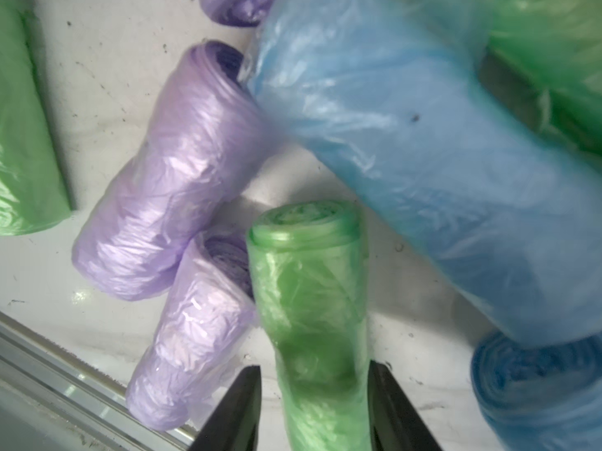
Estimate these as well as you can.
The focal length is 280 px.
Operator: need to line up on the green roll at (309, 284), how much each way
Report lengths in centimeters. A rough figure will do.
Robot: left by 0 cm, up by 4 cm
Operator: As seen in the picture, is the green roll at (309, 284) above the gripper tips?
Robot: yes
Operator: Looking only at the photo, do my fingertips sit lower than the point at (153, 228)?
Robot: yes
